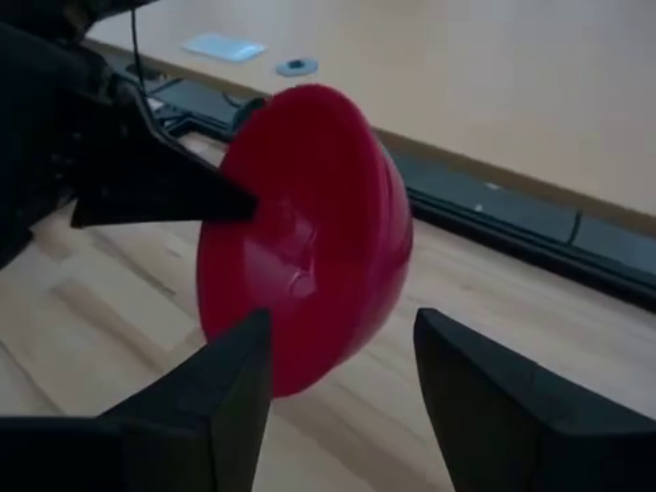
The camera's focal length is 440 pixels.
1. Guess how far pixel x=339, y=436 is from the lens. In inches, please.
13.8 in.
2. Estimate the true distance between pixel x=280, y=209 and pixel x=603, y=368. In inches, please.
13.0 in.
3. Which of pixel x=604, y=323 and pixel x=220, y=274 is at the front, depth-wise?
Pixel x=220, y=274.
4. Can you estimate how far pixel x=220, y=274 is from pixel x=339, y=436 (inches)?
8.1 in.
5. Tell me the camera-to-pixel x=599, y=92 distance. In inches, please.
26.1 in.
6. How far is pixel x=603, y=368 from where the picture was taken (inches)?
15.3 in.
